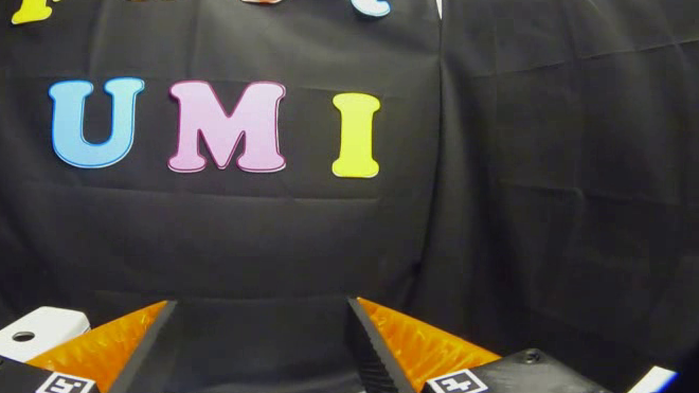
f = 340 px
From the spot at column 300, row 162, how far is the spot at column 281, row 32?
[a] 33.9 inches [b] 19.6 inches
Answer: b
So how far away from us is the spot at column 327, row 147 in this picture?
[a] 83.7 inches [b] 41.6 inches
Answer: b
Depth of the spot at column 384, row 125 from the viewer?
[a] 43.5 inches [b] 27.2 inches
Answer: a
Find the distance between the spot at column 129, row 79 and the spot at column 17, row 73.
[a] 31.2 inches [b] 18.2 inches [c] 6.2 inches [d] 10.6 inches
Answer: b
